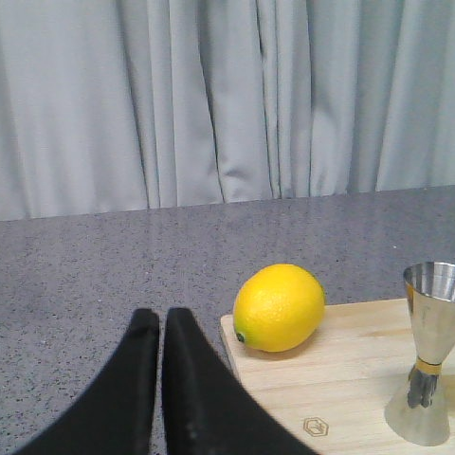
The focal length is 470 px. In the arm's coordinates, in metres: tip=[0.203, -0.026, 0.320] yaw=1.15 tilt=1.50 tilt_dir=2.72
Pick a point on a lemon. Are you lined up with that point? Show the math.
Lemon: pixel (279, 307)
Where the gripper would land, going straight down: below the picture
Offset right in the picture ≈ 0.095 m
Offset up in the picture ≈ 0.217 m
Picture right, in the arm's axes = (cos(yaw), sin(yaw)) = (cos(1.15), sin(1.15)) = (0.408, 0.913)
Picture up, in the arm's axes = (-sin(yaw), cos(yaw)) = (-0.913, 0.408)
Move = offset right · picture right + offset up · picture up = 0.095 · (0.408, 0.913) + 0.217 · (-0.913, 0.408) = (-0.159, 0.175) m
Goal = tip + move = (0.203, -0.026) + (-0.159, 0.175) = (0.044, 0.149) m
Distance to move = √((-0.159)² + 0.175²) = 0.236 m
Lined up (within 0.02 m)? 0.236 ≥ 0.02, so no
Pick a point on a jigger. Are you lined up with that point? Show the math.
Jigger: pixel (415, 412)
Where the gripper would land, going straight down: below the picture
Offset right in the picture ≈ 0.170 m
Offset up in the picture ≈ 0.139 m
Picture right, in the arm's axes = (cos(yaw), sin(yaw)) = (cos(1.15), sin(1.15)) = (0.408, 0.913)
Picture up, in the arm's axes = (-sin(yaw), cos(yaw)) = (-0.913, 0.408)
Move = offset right · picture right + offset up · picture up = 0.170 · (0.408, 0.913) + 0.139 · (-0.913, 0.408) = (-0.058, 0.212) m
Goal = tip + move = (0.203, -0.026) + (-0.058, 0.212) = (0.145, 0.186) m
Distance to move = √((-0.058)² + 0.212²) = 0.220 m
Lined up (within 0.02 m)? 0.220 ≥ 0.02, so no
